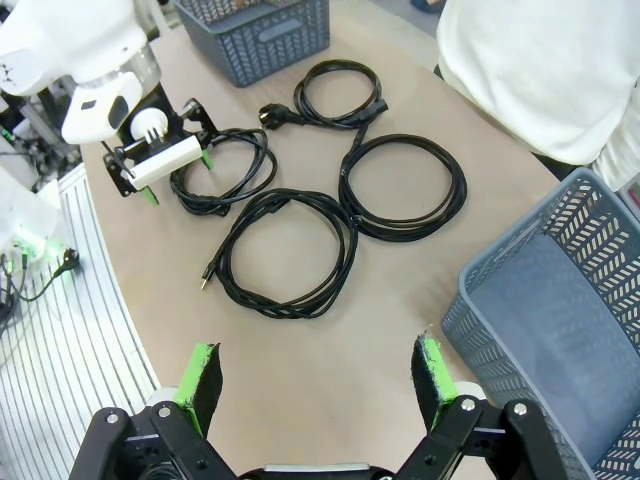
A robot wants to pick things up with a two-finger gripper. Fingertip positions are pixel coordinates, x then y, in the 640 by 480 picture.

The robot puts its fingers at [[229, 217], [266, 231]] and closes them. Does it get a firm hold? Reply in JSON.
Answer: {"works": true}

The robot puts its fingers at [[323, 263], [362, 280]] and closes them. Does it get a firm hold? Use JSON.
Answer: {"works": true}

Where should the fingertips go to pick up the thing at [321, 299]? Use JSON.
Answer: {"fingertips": [[325, 269], [356, 283]]}

